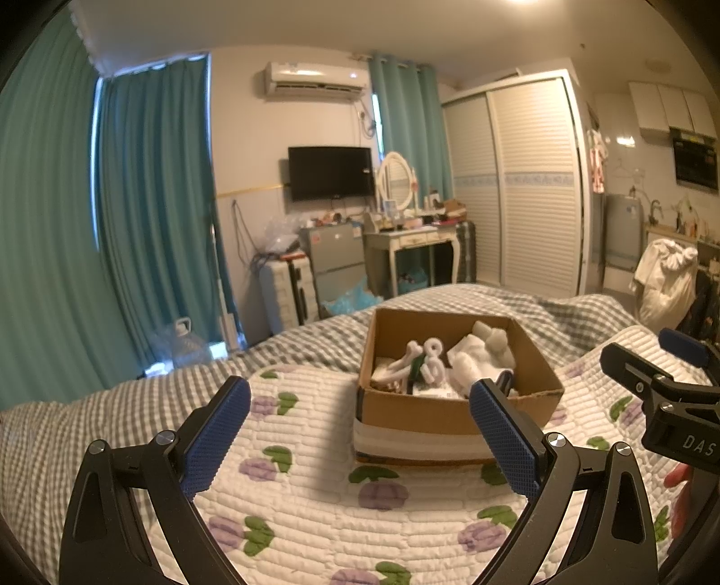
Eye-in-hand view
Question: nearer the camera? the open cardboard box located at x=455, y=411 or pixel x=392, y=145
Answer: open cardboard box located at x=455, y=411

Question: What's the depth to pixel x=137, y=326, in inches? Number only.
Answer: 61.4

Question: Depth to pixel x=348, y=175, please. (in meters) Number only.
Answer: 2.084

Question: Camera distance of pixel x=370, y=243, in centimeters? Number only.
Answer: 218.1

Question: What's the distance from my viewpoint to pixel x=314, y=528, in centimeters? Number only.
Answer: 19.8

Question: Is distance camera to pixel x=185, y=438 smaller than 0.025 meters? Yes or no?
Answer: no

